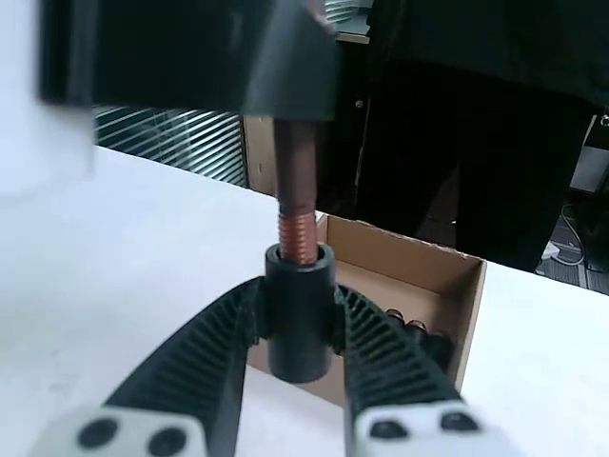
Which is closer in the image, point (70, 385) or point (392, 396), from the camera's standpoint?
point (392, 396)

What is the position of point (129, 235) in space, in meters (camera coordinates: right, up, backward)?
(-0.198, -0.007, -0.466)

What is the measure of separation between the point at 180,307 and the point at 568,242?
1719 mm

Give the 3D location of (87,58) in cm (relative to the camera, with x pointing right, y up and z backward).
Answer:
(-3.3, 2.5, -6.3)

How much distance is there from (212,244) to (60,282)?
0.475ft

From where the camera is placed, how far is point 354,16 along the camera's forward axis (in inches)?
66.93

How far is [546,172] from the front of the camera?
740 millimetres

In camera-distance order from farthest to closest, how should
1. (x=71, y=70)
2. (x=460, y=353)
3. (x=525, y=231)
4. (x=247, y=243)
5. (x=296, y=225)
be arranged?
(x=525, y=231) → (x=247, y=243) → (x=460, y=353) → (x=296, y=225) → (x=71, y=70)

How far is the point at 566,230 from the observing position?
175.6 cm

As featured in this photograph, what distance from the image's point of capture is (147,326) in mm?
364

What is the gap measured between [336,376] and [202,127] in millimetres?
945

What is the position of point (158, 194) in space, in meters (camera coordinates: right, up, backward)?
(-0.194, 0.043, -0.539)

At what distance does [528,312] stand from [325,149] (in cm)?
138.3

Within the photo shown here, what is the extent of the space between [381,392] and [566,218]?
80.76 inches

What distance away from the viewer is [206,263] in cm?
43.5

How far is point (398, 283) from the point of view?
418mm

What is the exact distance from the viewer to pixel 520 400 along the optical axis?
0.320m

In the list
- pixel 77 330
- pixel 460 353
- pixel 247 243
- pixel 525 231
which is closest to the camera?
pixel 460 353

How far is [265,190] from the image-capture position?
135.8cm

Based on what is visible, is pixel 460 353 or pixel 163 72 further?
pixel 460 353

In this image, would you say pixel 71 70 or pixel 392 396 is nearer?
pixel 71 70

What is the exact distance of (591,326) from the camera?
1.259 ft

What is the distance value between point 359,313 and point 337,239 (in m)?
0.313
